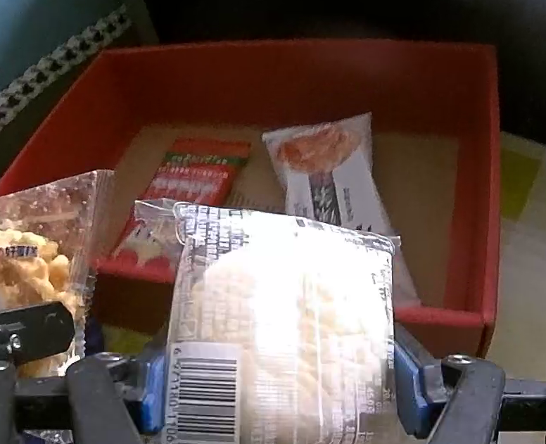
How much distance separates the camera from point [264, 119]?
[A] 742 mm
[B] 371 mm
B

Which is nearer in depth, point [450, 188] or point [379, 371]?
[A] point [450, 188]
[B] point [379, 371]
B

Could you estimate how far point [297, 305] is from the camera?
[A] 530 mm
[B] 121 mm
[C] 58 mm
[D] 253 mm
B

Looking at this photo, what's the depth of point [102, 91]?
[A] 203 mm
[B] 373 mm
B

